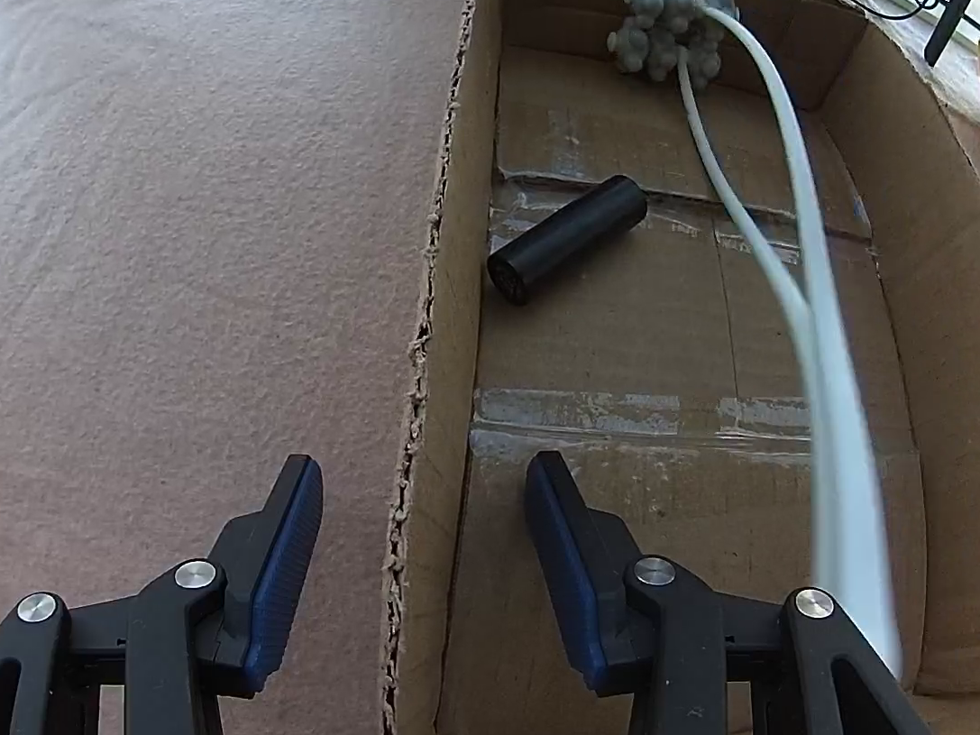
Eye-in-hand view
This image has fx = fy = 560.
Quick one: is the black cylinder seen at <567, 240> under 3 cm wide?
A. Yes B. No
A. Yes
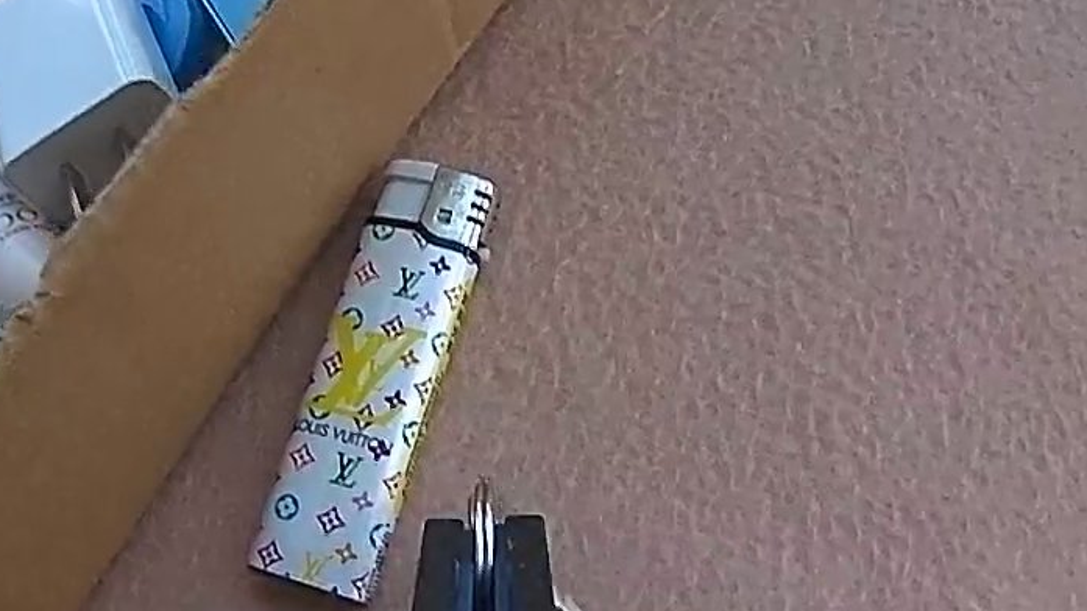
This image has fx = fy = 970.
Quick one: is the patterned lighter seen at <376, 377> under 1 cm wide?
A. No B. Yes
A. No
